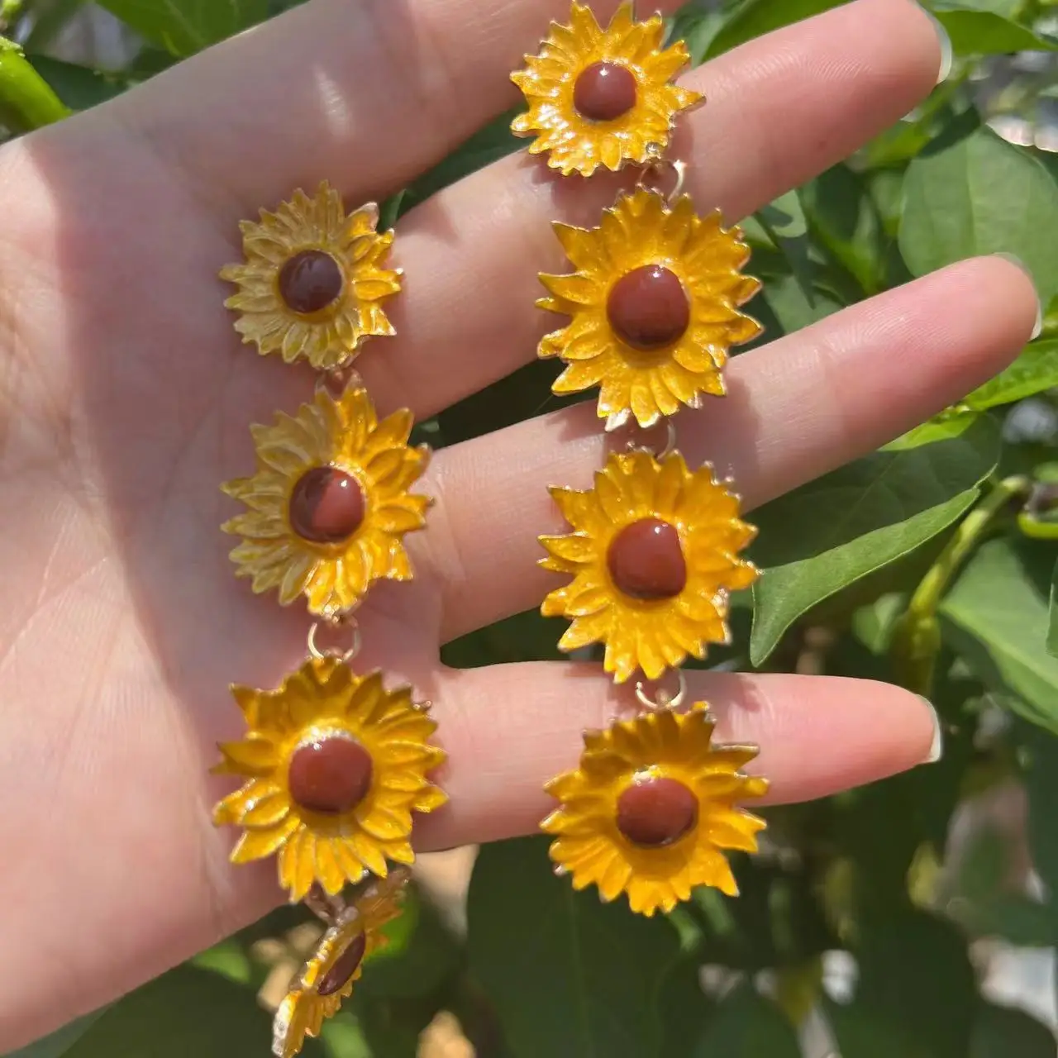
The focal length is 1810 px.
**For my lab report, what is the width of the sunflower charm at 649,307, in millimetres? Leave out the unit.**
19

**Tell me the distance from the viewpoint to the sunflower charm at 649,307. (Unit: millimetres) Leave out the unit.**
157

